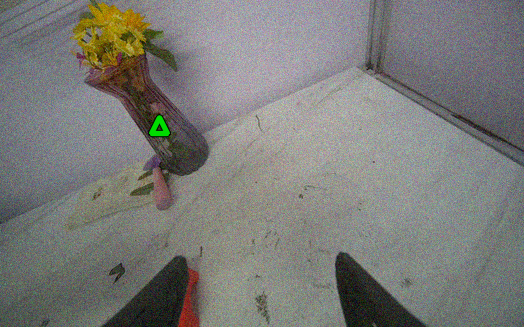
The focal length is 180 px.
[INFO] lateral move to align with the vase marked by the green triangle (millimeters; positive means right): -177
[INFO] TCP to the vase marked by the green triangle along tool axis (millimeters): 263
